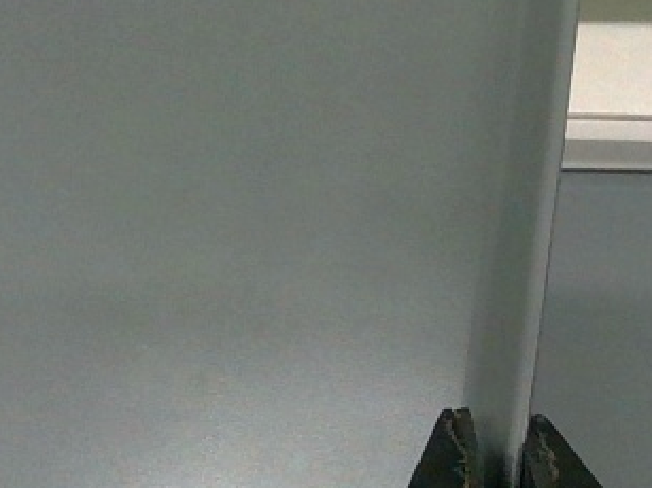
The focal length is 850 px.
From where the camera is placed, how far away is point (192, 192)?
12.8 centimetres

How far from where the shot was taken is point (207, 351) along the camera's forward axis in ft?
0.388

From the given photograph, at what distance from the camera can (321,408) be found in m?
0.111

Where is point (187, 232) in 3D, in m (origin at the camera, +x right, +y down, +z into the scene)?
(-0.020, -0.002, 0.126)

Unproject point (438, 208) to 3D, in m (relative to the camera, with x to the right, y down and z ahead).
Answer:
(0.016, -0.005, 0.117)

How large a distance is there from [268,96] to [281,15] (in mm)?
15

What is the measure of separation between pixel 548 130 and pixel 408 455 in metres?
0.053

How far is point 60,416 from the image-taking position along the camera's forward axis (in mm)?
119

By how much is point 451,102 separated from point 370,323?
35 mm

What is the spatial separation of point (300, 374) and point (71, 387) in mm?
33

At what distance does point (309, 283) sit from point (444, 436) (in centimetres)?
3.5

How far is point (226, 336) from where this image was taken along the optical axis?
0.118 meters

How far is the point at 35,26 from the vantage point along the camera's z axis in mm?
146

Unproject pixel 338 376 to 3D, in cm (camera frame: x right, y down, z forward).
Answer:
(0.2, 1.8, 11.2)

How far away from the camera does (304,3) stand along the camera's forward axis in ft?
0.444

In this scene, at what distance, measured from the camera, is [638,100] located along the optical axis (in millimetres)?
923

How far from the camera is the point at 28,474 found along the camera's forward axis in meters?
0.117
